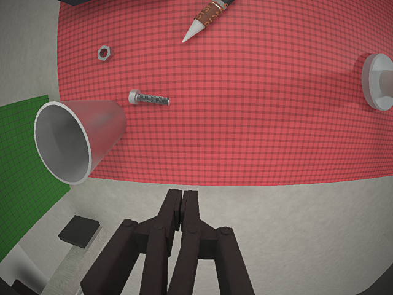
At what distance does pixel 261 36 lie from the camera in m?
0.175

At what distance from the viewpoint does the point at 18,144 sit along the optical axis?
75.0 centimetres

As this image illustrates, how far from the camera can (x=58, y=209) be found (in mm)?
1426

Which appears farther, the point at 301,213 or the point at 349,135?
the point at 301,213

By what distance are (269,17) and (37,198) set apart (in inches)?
59.70

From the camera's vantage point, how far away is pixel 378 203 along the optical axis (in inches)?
42.87

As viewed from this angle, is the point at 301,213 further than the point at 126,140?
Yes

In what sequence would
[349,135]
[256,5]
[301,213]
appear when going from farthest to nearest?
1. [301,213]
2. [349,135]
3. [256,5]

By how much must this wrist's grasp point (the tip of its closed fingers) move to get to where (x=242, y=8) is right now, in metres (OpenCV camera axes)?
(0.064, -0.200, 0.051)

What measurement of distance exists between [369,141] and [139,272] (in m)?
2.279

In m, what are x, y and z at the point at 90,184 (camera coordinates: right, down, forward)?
(-0.836, 0.288, 1.227)

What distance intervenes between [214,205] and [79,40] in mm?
1173

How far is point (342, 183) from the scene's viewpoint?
1042 mm

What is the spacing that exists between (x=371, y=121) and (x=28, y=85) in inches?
75.57

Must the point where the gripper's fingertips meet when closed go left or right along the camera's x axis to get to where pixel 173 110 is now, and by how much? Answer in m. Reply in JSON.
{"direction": "left", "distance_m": 0.021}

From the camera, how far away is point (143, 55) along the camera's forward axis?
195 mm

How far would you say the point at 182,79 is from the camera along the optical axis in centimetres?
20.4

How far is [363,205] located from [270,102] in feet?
6.021

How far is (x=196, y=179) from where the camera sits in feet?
0.822

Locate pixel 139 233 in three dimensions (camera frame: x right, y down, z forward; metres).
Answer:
(-0.026, 0.040, 0.074)

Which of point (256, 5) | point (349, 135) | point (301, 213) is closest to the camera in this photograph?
point (256, 5)

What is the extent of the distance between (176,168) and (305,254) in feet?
6.286

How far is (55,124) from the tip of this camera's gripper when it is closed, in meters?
0.173

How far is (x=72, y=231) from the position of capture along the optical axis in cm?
120.3

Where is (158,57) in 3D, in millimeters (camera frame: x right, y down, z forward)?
(-47, -109, 195)

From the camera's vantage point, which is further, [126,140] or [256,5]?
[126,140]

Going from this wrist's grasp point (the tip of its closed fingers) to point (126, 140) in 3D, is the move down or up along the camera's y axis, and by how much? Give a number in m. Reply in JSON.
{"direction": "up", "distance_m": 0.044}
